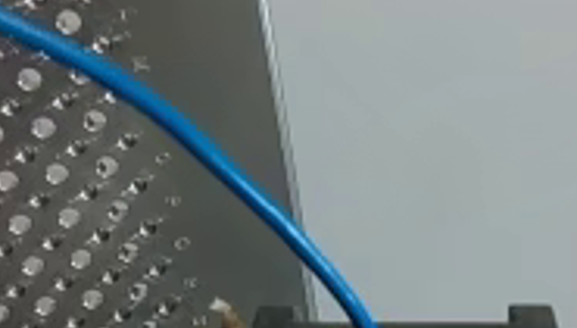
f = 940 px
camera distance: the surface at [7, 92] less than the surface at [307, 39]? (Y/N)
Y

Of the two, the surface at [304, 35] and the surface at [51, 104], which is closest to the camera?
the surface at [51, 104]

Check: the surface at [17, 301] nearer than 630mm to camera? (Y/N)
Y

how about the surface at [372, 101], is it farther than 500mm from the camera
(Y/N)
Y

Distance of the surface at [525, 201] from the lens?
1109mm

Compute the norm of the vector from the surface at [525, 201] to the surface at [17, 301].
797mm

